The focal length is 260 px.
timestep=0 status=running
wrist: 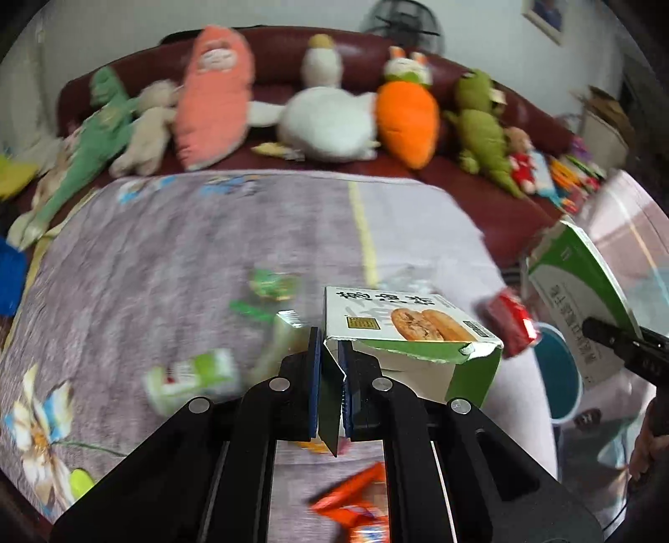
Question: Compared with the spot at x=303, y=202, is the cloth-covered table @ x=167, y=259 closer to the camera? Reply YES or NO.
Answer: YES

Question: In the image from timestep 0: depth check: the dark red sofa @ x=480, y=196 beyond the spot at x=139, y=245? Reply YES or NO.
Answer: YES

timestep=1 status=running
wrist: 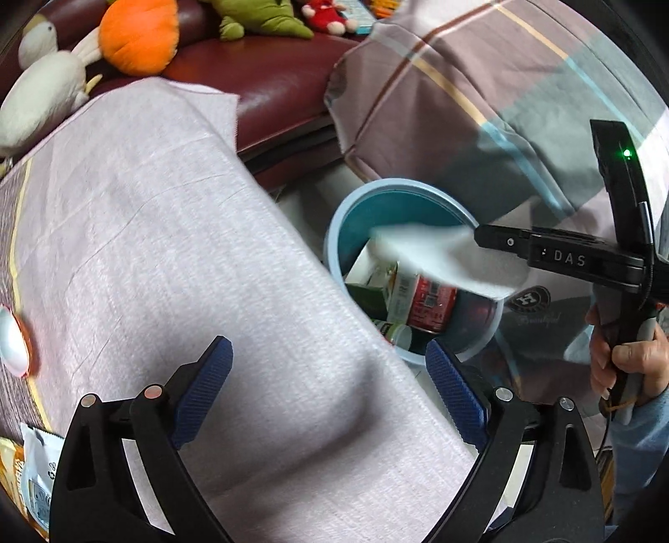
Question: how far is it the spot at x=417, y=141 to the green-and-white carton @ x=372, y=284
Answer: The estimated distance from the green-and-white carton @ x=372, y=284 to the spot at x=417, y=141 is 218mm.

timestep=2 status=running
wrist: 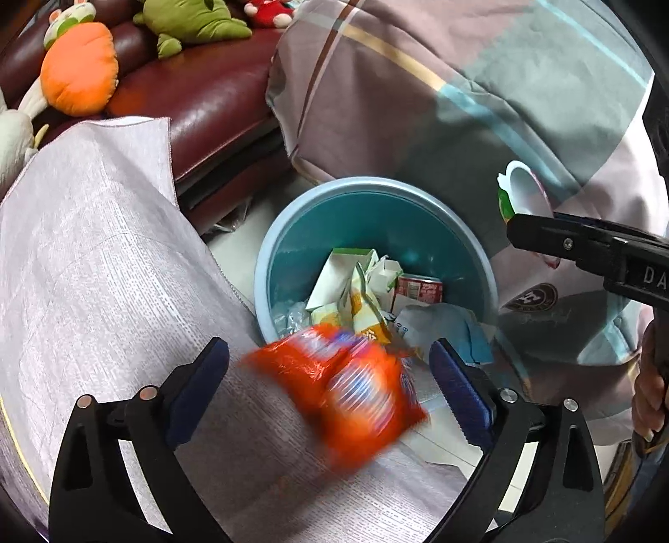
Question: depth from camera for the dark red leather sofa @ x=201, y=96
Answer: The estimated depth of the dark red leather sofa @ x=201, y=96 from the camera is 335mm.

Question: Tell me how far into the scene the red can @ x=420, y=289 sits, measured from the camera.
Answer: In this image, the depth of the red can @ x=420, y=289 is roughly 277mm.

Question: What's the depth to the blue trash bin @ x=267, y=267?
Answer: By my estimate, the blue trash bin @ x=267, y=267 is 203mm from the camera.

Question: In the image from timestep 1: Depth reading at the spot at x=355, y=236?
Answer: The depth of the spot at x=355, y=236 is 365mm.

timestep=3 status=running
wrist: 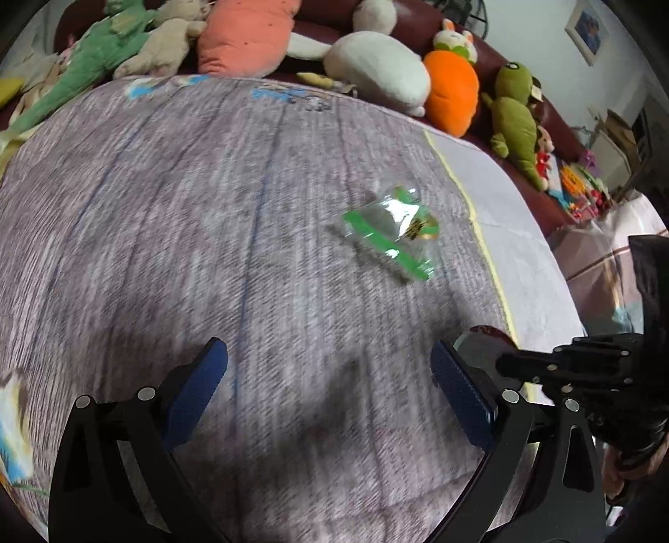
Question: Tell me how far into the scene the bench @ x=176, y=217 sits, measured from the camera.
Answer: The bench @ x=176, y=217 is at a depth of 158mm.

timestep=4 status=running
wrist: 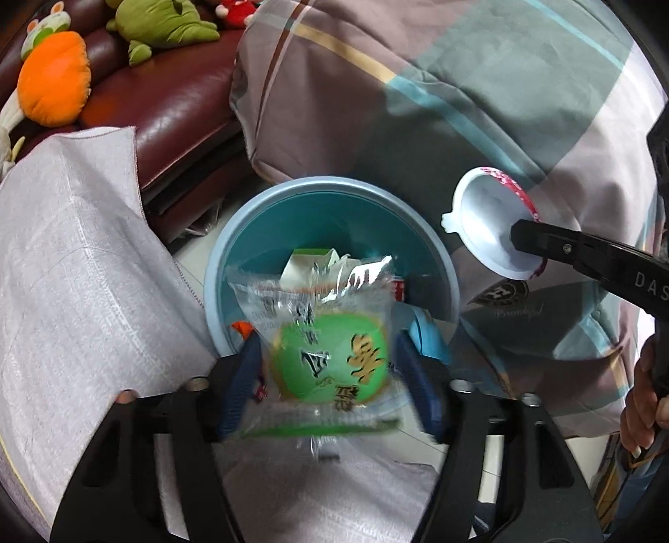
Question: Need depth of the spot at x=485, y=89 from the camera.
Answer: Seen from the camera, the spot at x=485, y=89 lies at a depth of 135mm.

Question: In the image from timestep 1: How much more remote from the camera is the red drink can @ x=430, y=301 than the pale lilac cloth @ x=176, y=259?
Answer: From the camera, the red drink can @ x=430, y=301 is more distant than the pale lilac cloth @ x=176, y=259 by 186mm.

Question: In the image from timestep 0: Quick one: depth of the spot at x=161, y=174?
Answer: The spot at x=161, y=174 lies at roughly 579mm from the camera.

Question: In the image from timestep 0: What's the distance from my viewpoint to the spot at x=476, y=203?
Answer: The spot at x=476, y=203 lies at roughly 689mm from the camera.

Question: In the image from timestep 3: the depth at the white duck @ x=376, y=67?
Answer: The camera sees the white duck @ x=376, y=67 at a depth of 401mm.

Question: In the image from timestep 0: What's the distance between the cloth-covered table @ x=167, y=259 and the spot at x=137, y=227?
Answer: Going straight from the cloth-covered table @ x=167, y=259 to the spot at x=137, y=227 covers 123mm.

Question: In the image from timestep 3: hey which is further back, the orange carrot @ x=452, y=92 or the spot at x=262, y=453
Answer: Of the two, the orange carrot @ x=452, y=92 and the spot at x=262, y=453, the farther is the orange carrot @ x=452, y=92.

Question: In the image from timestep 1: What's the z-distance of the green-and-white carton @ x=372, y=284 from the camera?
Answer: Along the camera's viewing axis, the green-and-white carton @ x=372, y=284 is 364mm out.

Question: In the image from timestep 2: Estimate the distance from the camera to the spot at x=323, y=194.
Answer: The z-distance from the camera to the spot at x=323, y=194 is 240mm.

